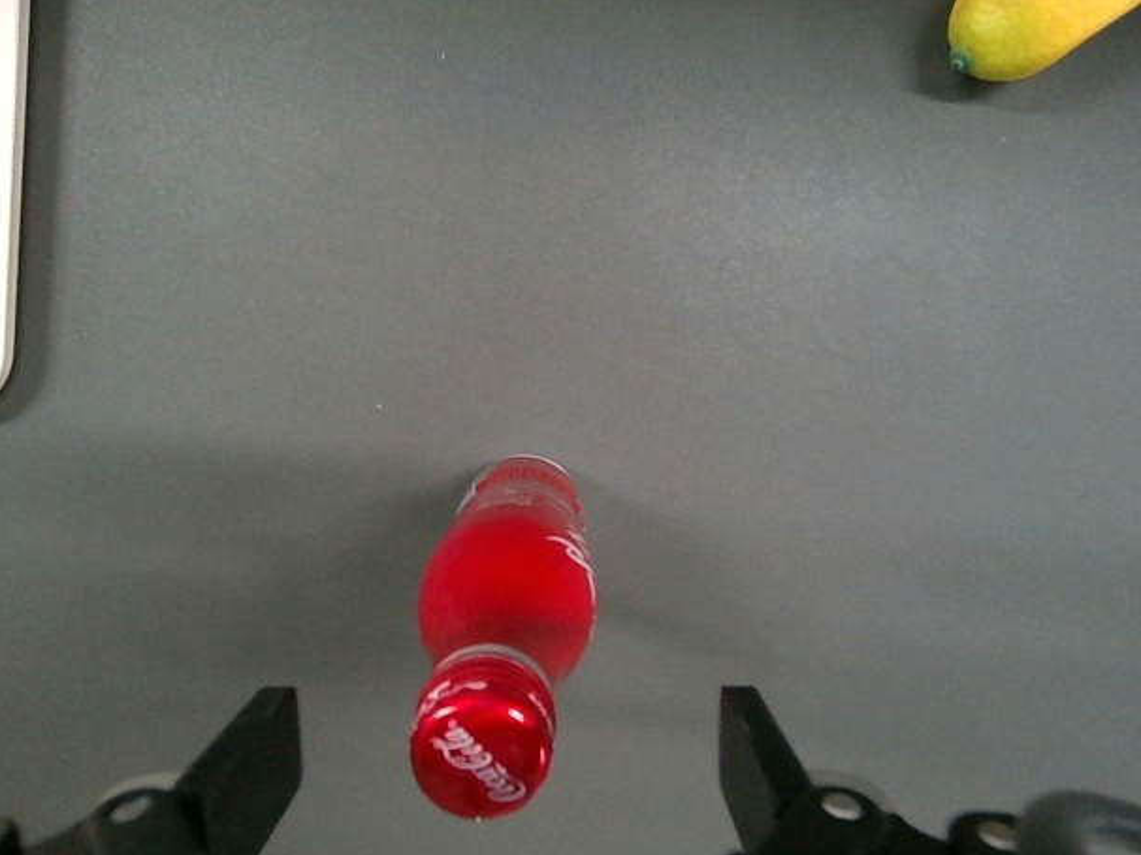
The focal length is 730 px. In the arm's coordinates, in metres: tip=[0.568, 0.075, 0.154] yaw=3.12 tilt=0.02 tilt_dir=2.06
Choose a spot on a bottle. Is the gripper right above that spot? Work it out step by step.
Bottle: at (507, 599)
Where the gripper would land: (501, 700)
Gap right in the image ≈ 0.000 m
Gap up in the image ≈ 0.013 m
Image right, in the arm's axes = (cos(yaw), sin(yaw)) = (cos(3.12), sin(3.12)) = (-1.000, 0.022)
Image up, in the arm's axes = (-sin(yaw), cos(yaw)) = (-0.022, -1.000)
Move = gap right * image right + gap up * image up = 0.000 * (-1.000, 0.022) + 0.013 * (-0.022, -1.000) = (0.000, -0.013) m
New position = tip + move = (0.568, 0.075) + (0.000, -0.013) = (0.568, 0.062) m
Length of the move = sqrt(0.000^2 + (-0.013)^2) = 0.013 m
Lined up (within 0.02 m)? 0.013 < 0.02, so yes
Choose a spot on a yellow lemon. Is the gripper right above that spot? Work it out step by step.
Yellow lemon: at (1000, 36)
Where the gripper would land: (501, 700)
Gap right in the image ≈ 0.177 m
Gap up in the image ≈ 0.182 m
Image right, in the arm's axes = (cos(yaw), sin(yaw)) = (cos(3.12), sin(3.12)) = (-1.000, 0.022)
Image up, in the arm's axes = (-sin(yaw), cos(yaw)) = (-0.022, -1.000)
Move = gap right * image right + gap up * image up = 0.177 * (-1.000, 0.022) + 0.182 * (-0.022, -1.000) = (-0.181, -0.178) m
New position = tip + move = (0.568, 0.075) + (-0.181, -0.178) = (0.387, -0.103) m
Length of the move = sqrt((-0.181)^2 + (-0.178)^2) = 0.254 m
Lined up (within 0.02 m)? 0.254 >= 0.02, so no
